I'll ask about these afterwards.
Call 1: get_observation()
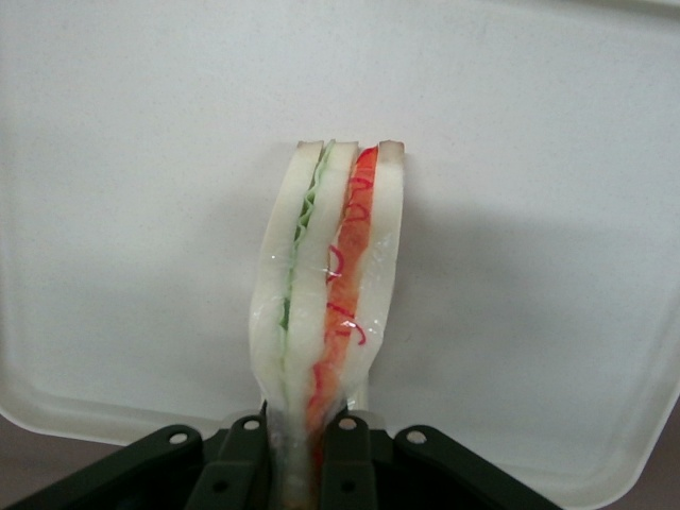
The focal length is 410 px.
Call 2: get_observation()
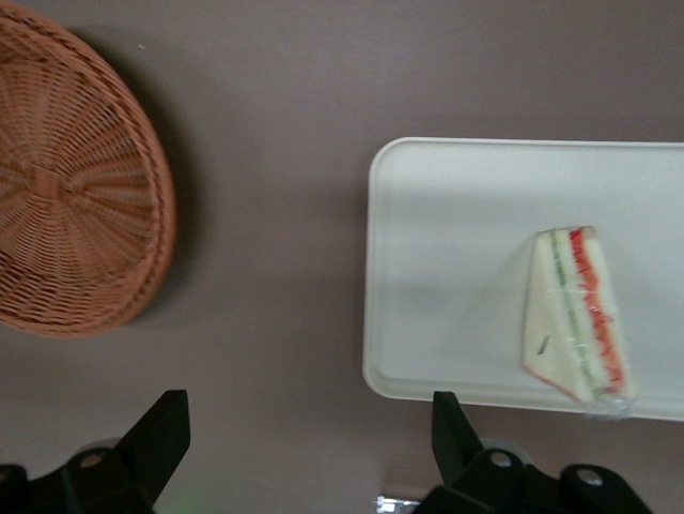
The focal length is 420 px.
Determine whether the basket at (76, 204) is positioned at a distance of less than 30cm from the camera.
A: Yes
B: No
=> B
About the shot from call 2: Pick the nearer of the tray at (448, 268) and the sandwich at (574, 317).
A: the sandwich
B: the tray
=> A
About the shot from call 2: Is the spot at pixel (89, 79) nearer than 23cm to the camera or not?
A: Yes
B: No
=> B
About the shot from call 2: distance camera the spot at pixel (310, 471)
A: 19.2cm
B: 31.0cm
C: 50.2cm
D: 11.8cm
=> C
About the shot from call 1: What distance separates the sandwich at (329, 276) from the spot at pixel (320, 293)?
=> 0.7cm
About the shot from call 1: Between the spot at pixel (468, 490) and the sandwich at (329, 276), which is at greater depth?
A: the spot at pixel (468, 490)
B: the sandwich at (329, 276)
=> B
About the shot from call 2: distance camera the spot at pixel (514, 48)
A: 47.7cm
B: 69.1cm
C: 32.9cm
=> C
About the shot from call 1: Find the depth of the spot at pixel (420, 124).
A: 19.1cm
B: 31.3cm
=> A
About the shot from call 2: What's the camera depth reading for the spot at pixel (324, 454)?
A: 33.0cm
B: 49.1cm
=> B
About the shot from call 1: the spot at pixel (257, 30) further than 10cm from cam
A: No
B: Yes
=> B
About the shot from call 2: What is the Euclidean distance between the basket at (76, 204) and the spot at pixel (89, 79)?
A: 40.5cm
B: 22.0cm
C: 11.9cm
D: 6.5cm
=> C
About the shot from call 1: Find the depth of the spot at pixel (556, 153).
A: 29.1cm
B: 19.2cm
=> B
